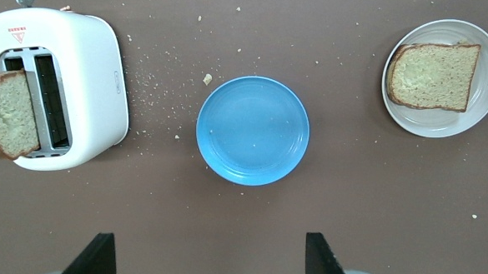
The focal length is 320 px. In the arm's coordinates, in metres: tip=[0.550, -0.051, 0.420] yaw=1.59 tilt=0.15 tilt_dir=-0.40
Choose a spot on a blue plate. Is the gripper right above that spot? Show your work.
Blue plate: at (252, 127)
Spot straight below the gripper: (240, 100)
Gap right in the image ≈ 0.021 m
Gap up in the image ≈ -0.048 m
Image right, in the arm's axes = (cos(yaw), sin(yaw)) = (cos(1.59), sin(1.59)) = (-0.019, 1.000)
Image up, in the arm's axes = (-sin(yaw), cos(yaw)) = (-1.000, -0.019)
Move = gap right × image right + gap up × image up = 0.021 × (-0.019, 1.000) + (-0.048) × (-1.000, -0.019) = (0.048, 0.022) m
Target = tip + move = (0.550, -0.051) + (0.048, 0.022) = (0.598, -0.029) m
Length of the move = √(0.048² + 0.022²) = 0.053 m
Lined up (within 0.02 m)? 0.053 ≥ 0.02, so no
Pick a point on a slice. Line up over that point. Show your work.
Slice: at (2, 106)
Spot straight below the gripper: (240, 100)
Gap right in the image ≈ -0.282 m
Gap up in the image ≈ 0.029 m
Image right, in the arm's axes = (cos(yaw), sin(yaw)) = (cos(1.59), sin(1.59)) = (-0.019, 1.000)
Image up, in the arm's axes = (-sin(yaw), cos(yaw)) = (-1.000, -0.019)
Move = gap right × image right + gap up × image up = -0.282 × (-0.019, 1.000) + 0.029 × (-1.000, -0.019) = (-0.024, -0.283) m
Target = tip + move = (0.550, -0.051) + (-0.024, -0.283) = (0.526, -0.334) m
Length of the move = √((-0.024)² + (-0.283)²) = 0.284 m
Lined up already (within 0.02 m)? 0.284 ≥ 0.02, so no
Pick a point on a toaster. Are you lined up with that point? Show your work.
Toaster: at (67, 51)
Spot straight below the gripper: (240, 100)
Gap right in the image ≈ -0.220 m
Gap up in the image ≈ 0.093 m
Image right, in the arm's axes = (cos(yaw), sin(yaw)) = (cos(1.59), sin(1.59)) = (-0.019, 1.000)
Image up, in the arm's axes = (-sin(yaw), cos(yaw)) = (-1.000, -0.019)
Move = gap right × image right + gap up × image up = -0.220 × (-0.019, 1.000) + 0.093 × (-1.000, -0.019) = (-0.089, -0.222) m
Target = tip + move = (0.550, -0.051) + (-0.089, -0.222) = (0.461, -0.273) m
Length of the move = √((-0.089)² + (-0.222)²) = 0.239 m
Lined up (within 0.02 m)? 0.239 ≥ 0.02, so no
